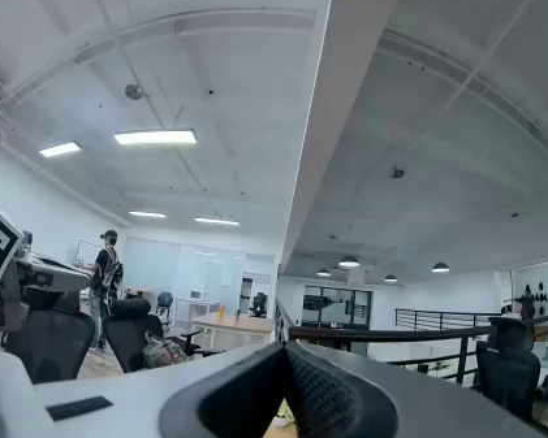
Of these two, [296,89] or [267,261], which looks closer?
[296,89]

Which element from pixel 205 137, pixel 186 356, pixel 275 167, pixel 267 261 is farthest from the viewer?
pixel 267 261

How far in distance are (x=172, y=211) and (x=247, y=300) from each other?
3.610 m

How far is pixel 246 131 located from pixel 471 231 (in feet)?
19.615

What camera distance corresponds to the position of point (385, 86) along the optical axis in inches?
78.16

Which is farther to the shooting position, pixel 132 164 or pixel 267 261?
pixel 267 261

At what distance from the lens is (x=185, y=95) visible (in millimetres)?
2585

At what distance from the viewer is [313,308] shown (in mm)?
5588

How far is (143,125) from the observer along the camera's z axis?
9.799 ft

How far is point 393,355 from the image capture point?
17.288 feet

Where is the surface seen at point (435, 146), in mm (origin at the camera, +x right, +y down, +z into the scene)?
(2467, -1221, 2473)

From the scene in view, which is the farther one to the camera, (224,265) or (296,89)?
(224,265)

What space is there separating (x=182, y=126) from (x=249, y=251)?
11.995ft

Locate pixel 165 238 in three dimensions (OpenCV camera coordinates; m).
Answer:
(-3.255, 0.522, 5.570)

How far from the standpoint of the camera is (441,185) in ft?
10.217

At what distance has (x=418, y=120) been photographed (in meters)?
2.226

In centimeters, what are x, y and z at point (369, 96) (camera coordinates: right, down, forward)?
(116.2, -158.6, 217.9)

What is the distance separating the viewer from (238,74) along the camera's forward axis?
2292 mm

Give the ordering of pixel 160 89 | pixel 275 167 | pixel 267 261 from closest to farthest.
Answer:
pixel 160 89 < pixel 275 167 < pixel 267 261

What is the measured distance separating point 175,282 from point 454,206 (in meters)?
7.353

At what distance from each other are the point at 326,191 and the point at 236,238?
298.7 cm

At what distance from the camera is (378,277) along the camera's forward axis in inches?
233.64

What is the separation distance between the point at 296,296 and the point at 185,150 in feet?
16.146
